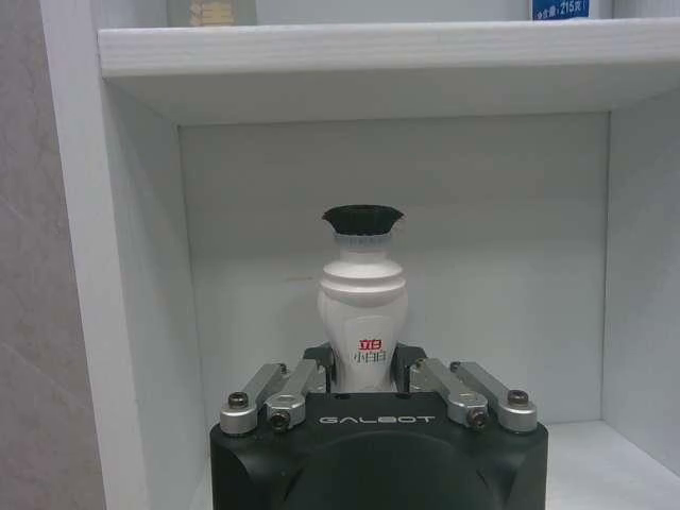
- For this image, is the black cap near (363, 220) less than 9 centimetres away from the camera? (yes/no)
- No.
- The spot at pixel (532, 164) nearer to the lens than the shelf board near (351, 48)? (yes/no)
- No.
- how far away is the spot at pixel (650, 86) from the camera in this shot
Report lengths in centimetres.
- 20.4 centimetres.
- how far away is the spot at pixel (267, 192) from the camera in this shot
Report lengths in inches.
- 9.6 inches.
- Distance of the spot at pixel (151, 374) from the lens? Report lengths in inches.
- 7.1 inches.
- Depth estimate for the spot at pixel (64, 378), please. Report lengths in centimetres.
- 24.9 centimetres.
